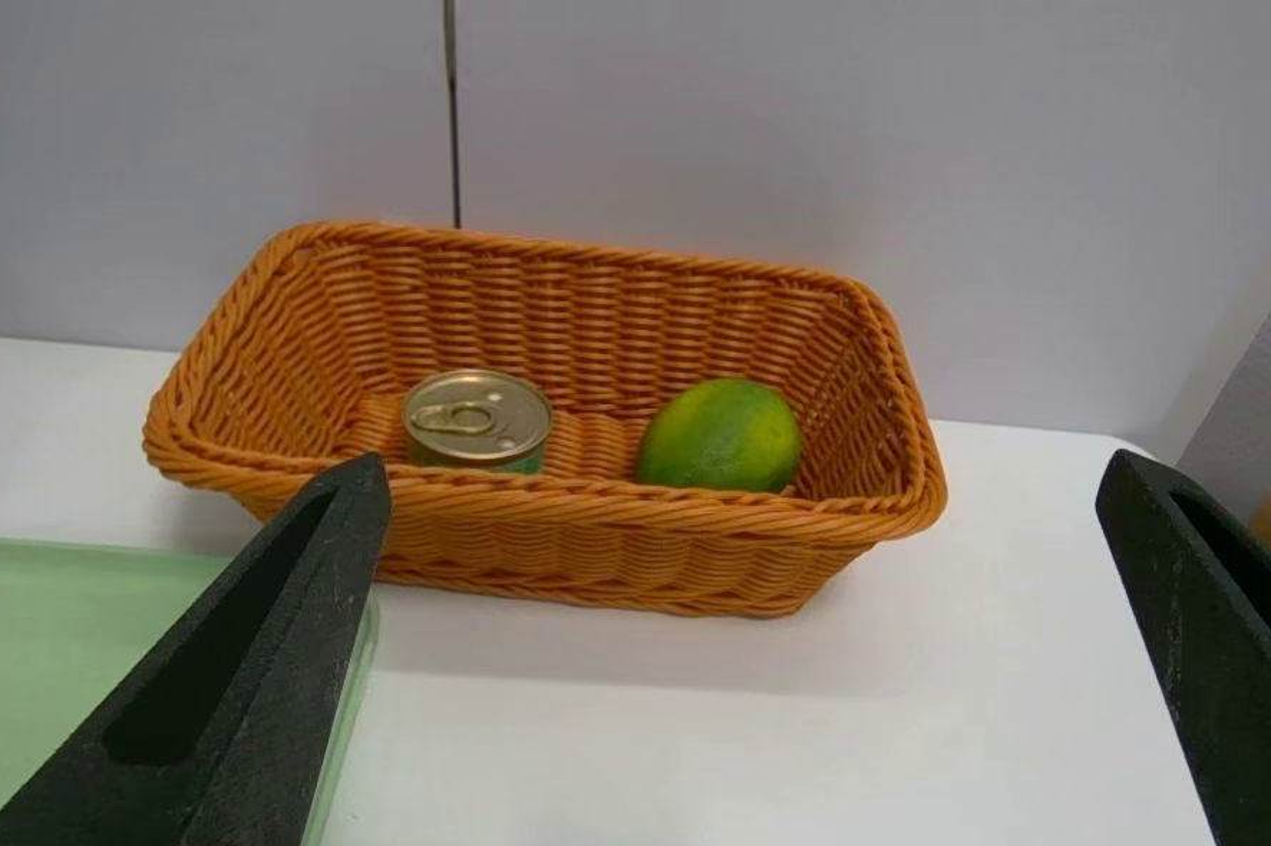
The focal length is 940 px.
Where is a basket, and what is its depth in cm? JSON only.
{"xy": [369, 306], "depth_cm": 47.0}
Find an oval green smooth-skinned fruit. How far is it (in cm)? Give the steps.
Location: (719, 442)
Edge pixels: (647, 429), (800, 438)
Span in the image = sqrt((800 - 647)^2 + (438 - 429)^2) = 153 px
Physical span ≈ 6.7 cm
Depth = focal length * physical span / span in the image = 940 * 6.7 / 153 = 41.2 cm
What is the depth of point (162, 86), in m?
0.42
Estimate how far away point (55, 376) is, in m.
0.50
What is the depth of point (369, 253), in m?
0.46
